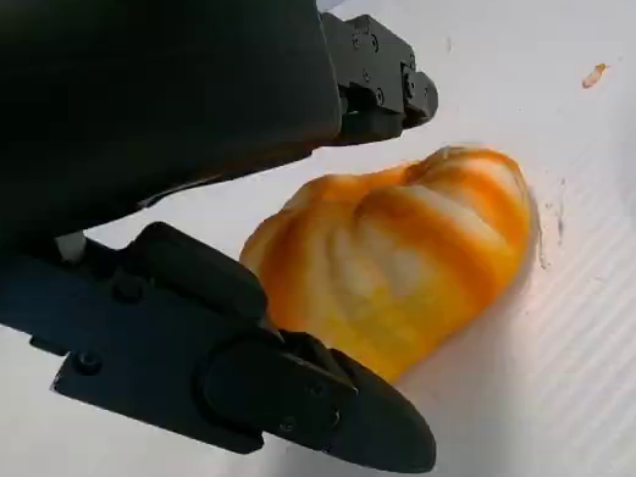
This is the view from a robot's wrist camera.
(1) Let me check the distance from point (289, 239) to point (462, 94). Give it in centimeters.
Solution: 14.2
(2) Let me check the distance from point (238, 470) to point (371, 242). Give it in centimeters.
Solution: 9.4
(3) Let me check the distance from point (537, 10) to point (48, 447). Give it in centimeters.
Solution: 33.7
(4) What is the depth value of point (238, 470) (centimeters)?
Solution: 16.3
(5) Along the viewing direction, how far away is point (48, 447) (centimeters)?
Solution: 24.7
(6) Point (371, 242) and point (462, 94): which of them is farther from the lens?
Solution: point (462, 94)
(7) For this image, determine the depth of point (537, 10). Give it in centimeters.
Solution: 24.4
